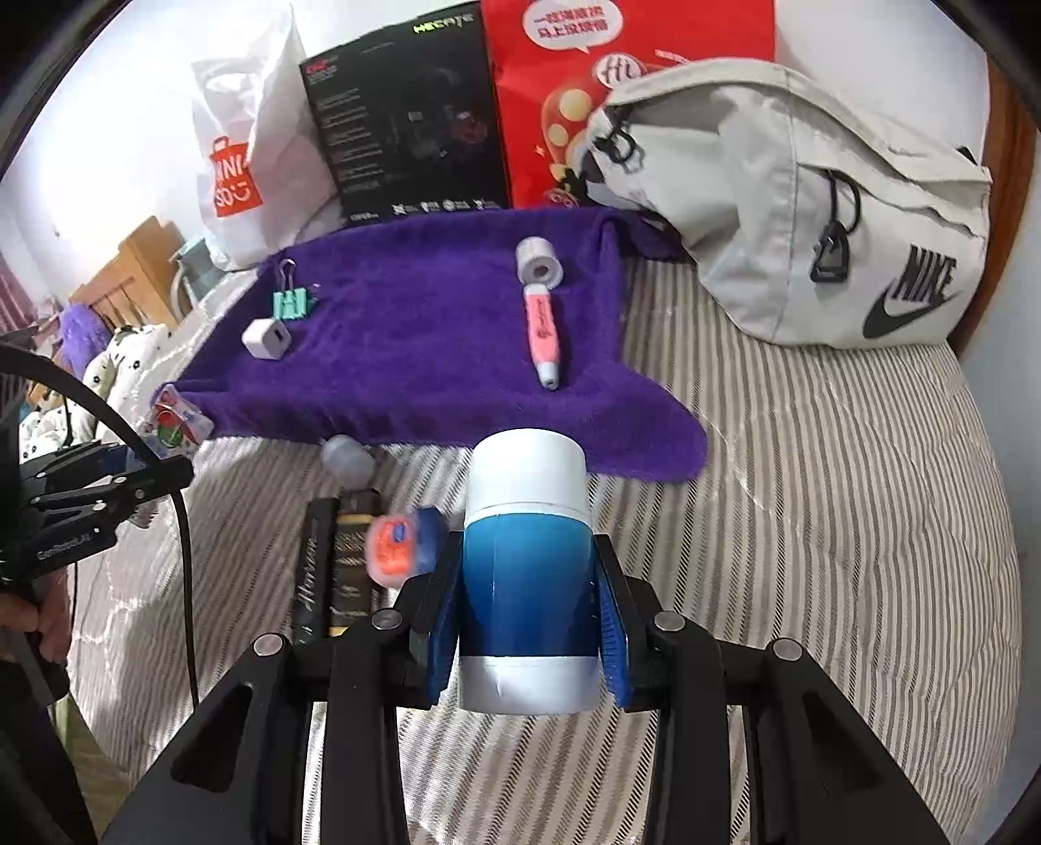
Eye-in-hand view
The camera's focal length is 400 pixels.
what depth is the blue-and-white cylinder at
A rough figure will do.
About 9 cm

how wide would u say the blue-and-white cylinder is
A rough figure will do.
About 3 cm

